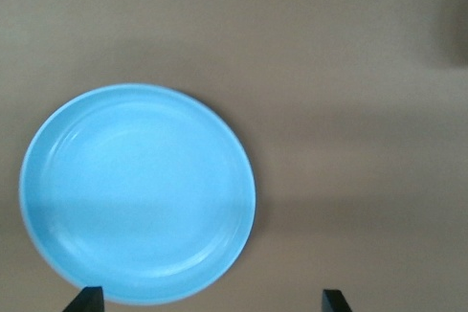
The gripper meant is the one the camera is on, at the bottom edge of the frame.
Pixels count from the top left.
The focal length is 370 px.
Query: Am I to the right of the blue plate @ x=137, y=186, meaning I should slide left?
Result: Yes
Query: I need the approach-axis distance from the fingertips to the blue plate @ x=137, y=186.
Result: 17.0 cm or so.
